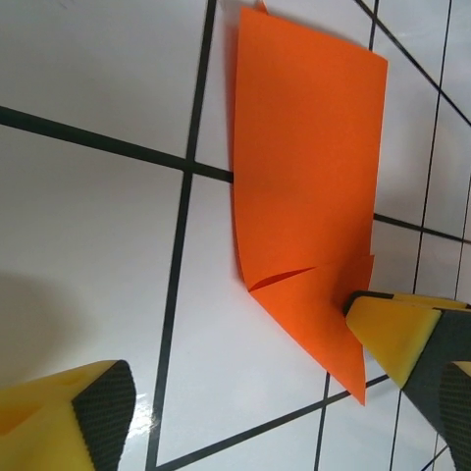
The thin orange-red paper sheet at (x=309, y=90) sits 0.12 metres from the gripper's fingertips.
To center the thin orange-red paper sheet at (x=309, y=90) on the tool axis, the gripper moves 0.01 metres to the right and 0.06 metres up.
